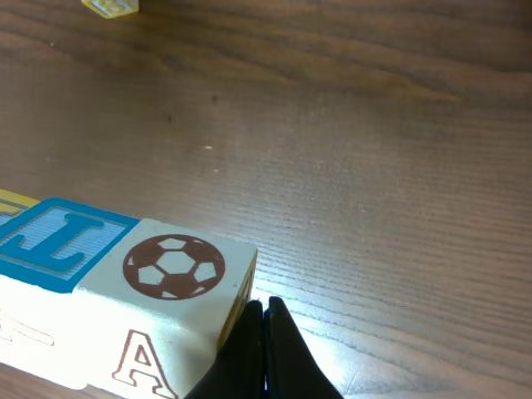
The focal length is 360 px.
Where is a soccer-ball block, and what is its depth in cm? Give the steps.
Location: (173, 265)
Edge pixels: (123, 267), (224, 267)
Apparent span = 224 - 123 = 101 px
True span: about 2.3 cm
Distance = focal length * true span / apparent span = 360 * 2.3 / 101 = 8.2 cm
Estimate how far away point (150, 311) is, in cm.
7.3
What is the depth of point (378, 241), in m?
0.23
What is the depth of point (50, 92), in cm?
29.2
